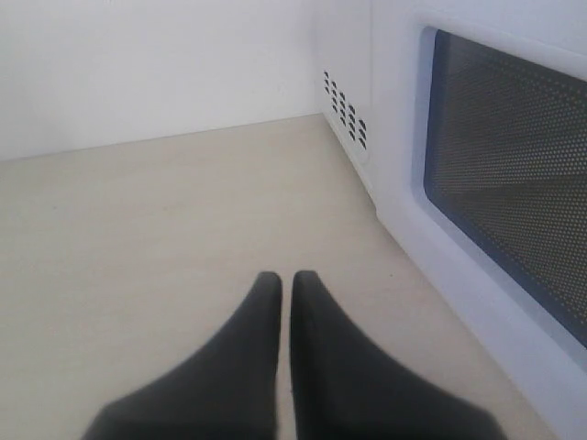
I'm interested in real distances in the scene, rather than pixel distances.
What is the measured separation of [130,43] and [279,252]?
1.048 feet

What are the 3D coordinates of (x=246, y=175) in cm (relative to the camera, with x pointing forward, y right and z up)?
(47.1, -4.8, 2.5)

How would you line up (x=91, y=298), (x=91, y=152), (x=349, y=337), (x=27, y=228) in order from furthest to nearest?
1. (x=91, y=152)
2. (x=27, y=228)
3. (x=91, y=298)
4. (x=349, y=337)

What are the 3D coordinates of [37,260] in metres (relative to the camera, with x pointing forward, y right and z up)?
(0.387, -0.216, -0.052)

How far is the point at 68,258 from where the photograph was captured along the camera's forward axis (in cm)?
38.4

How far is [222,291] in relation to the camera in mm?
324

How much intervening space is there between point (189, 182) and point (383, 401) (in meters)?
0.43

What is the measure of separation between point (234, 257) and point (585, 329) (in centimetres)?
23.6

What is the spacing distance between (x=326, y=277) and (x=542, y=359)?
0.15 metres

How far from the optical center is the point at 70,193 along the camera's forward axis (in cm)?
48.5

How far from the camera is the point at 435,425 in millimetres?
52

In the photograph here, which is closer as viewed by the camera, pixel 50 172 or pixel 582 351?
pixel 582 351

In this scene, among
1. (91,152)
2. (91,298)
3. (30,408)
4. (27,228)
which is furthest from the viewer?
(91,152)

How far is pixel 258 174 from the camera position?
0.47m

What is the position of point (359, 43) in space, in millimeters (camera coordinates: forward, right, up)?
(334, 49, 115)

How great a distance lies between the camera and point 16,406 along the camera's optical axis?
10.42 inches

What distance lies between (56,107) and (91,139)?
0.05 metres

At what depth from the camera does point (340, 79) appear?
16.98 inches

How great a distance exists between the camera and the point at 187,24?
51.0 cm

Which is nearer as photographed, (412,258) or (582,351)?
(582,351)

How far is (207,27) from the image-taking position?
51.5cm

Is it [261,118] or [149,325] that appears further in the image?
[261,118]

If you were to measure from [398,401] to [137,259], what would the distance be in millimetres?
342
